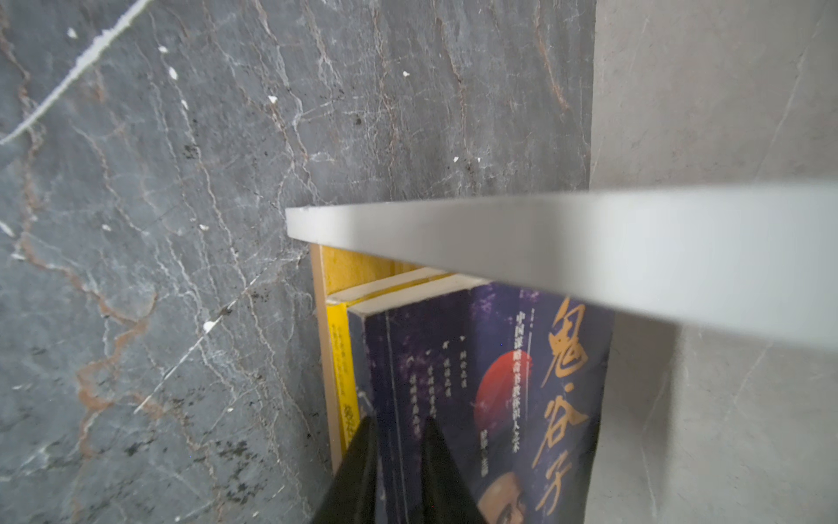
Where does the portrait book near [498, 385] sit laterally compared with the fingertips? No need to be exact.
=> right 4 cm
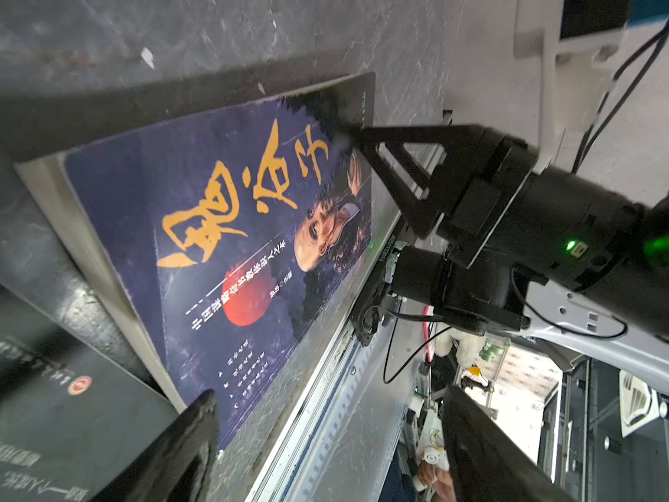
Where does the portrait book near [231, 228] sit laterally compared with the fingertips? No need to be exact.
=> left 5 cm
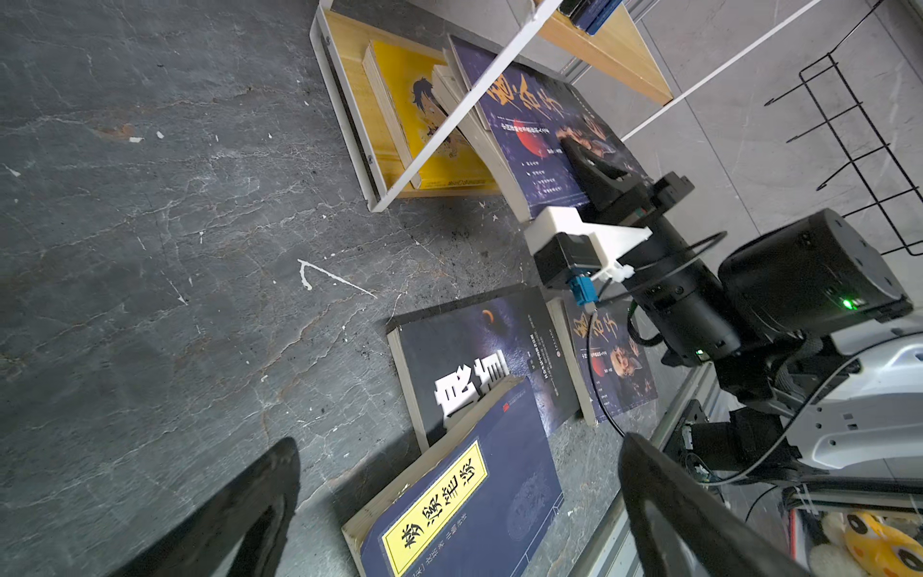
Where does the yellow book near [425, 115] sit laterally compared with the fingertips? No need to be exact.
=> left 4 cm
